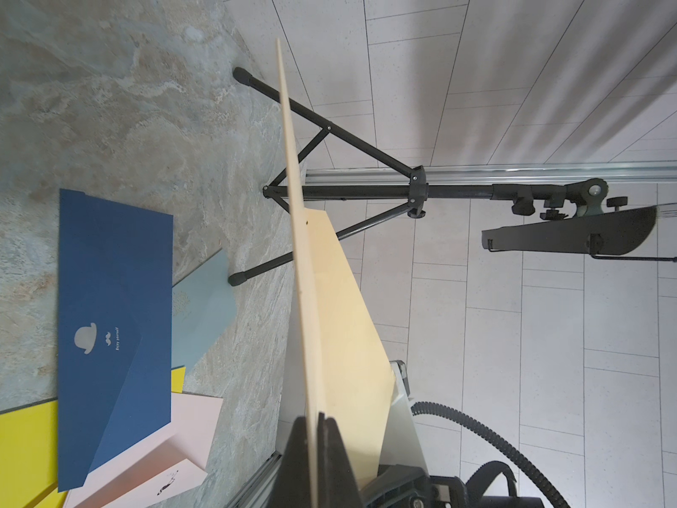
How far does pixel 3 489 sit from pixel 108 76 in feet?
0.994

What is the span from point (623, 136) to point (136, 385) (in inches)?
34.88

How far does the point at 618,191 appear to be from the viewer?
2.329 ft

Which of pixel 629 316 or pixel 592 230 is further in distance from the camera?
pixel 629 316

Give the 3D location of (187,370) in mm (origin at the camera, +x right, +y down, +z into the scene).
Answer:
(-195, 141, 345)

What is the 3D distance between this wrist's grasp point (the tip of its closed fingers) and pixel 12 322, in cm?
23.2

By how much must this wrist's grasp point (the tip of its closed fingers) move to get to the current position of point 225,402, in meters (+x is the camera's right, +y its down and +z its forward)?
(-0.175, 0.170, 0.341)

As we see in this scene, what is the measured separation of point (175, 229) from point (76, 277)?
114 mm

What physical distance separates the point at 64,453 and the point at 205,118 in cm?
34.9

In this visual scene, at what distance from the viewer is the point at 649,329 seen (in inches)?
25.37

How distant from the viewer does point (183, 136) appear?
323mm

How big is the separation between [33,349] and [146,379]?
113 millimetres

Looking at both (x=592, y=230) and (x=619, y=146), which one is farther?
(x=619, y=146)

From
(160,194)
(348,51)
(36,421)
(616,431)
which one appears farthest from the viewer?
(616,431)

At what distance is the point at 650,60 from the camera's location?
44.5 centimetres

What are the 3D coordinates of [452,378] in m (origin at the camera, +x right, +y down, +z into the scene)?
(0.269, 0.280, 0.686)

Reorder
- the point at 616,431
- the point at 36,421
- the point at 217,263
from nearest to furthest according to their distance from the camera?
1. the point at 36,421
2. the point at 217,263
3. the point at 616,431

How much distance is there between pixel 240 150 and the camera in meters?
0.442

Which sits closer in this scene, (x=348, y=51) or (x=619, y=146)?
(x=348, y=51)

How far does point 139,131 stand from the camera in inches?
10.47

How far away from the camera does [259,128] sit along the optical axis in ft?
1.633

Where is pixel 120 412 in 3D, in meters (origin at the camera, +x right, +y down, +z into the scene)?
(-0.211, 0.143, 0.252)

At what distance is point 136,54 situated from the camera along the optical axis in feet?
0.856

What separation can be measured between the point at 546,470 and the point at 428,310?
389mm

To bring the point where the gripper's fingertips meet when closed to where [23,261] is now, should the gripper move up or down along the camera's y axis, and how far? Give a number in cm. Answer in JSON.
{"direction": "up", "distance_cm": 5.0}

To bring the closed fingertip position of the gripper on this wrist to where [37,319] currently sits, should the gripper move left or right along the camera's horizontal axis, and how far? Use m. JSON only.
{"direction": "left", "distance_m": 0.215}

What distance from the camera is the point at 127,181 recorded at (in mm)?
256
